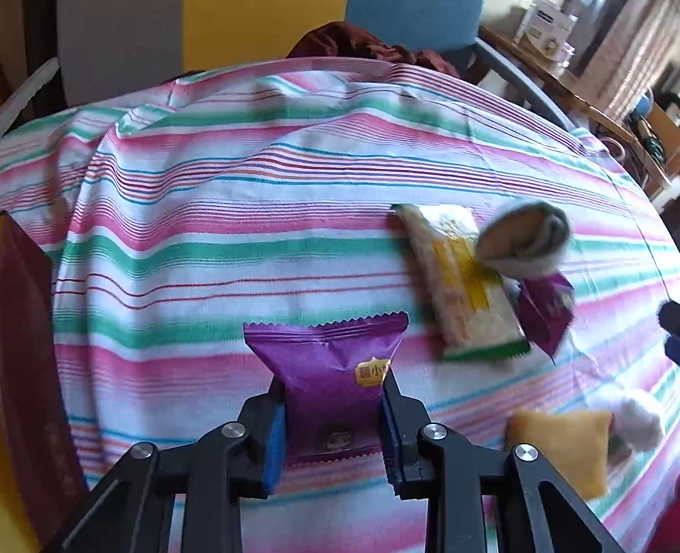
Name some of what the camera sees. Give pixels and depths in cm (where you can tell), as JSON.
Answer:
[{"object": "purple snack packet", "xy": [329, 381], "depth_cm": 9.3}, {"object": "open box", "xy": [22, 341]}, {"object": "bench", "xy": [244, 199], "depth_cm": 18.0}]

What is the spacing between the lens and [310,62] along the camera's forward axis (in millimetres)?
289

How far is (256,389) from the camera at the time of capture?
0.130 meters

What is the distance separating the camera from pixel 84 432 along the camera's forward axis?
98 millimetres

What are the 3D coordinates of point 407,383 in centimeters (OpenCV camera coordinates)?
(3.4, 5.4, 14.7)

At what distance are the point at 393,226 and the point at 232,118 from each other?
0.156 m

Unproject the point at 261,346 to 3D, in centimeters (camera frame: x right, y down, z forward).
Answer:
(-2.5, 2.2, 9.5)

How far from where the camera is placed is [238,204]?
178 mm

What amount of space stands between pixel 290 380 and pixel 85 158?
232mm

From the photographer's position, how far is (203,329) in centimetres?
13.9

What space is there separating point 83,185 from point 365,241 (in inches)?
7.72

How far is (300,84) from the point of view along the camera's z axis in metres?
0.242

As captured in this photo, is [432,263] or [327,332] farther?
[432,263]

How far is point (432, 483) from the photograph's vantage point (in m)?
0.063

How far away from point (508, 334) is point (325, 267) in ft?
0.361

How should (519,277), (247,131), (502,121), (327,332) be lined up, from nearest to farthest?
(327,332) → (519,277) → (247,131) → (502,121)

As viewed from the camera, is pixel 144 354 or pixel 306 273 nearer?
pixel 144 354

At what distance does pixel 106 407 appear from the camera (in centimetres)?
10.3
